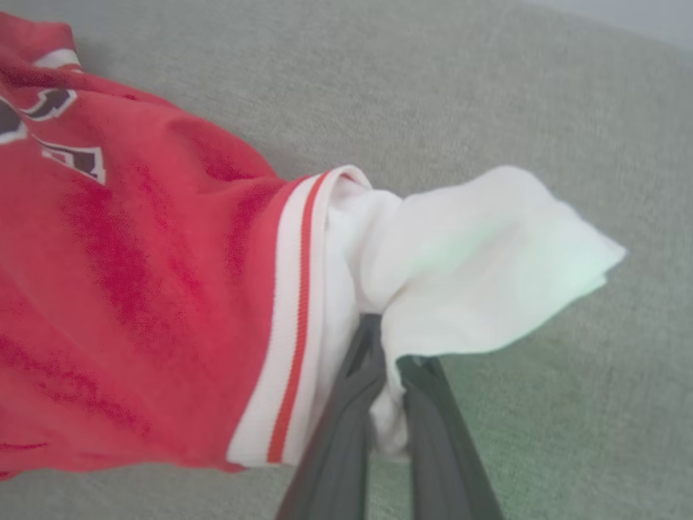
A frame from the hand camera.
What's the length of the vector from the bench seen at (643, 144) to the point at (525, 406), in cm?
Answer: 15.1 cm.
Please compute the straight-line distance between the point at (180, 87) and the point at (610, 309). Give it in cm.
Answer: 24.7 cm.
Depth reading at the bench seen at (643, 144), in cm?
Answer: 17.0 cm.
